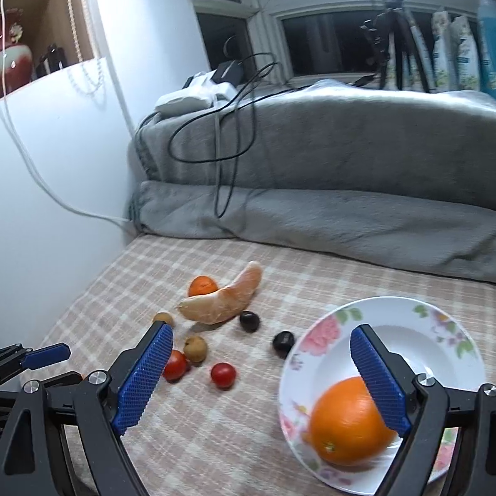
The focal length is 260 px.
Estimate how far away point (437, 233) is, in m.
0.256
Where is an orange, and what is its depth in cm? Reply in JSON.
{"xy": [203, 284], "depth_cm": 29.8}
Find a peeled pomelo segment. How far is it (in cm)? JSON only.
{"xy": [212, 309], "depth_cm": 27.4}
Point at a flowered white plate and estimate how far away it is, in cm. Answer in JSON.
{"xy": [414, 329], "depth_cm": 20.2}
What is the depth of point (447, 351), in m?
0.173
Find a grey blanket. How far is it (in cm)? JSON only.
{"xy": [374, 177], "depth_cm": 29.2}
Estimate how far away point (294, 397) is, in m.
0.179
